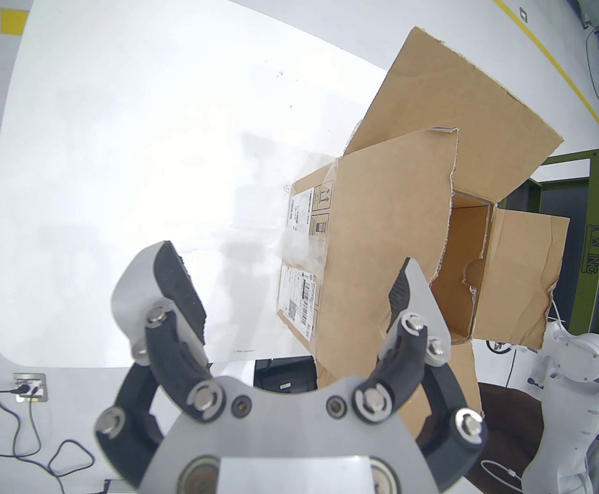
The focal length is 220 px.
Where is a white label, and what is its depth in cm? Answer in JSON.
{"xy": [300, 206], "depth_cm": 34.3}
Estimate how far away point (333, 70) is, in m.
0.40
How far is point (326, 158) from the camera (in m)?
0.42
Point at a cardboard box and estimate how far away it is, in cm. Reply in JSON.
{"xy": [443, 143], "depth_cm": 15.0}
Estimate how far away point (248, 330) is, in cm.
39.7
